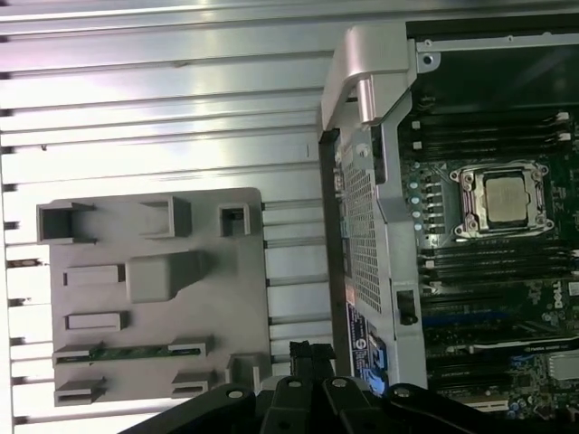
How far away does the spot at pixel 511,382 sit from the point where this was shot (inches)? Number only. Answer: 13.9
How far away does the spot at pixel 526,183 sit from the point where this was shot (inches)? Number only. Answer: 14.0
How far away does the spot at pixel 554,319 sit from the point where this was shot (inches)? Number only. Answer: 14.1
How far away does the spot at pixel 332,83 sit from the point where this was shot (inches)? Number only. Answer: 10.2
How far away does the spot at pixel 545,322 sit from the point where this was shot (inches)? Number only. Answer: 14.1
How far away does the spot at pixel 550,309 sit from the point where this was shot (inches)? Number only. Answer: 14.1
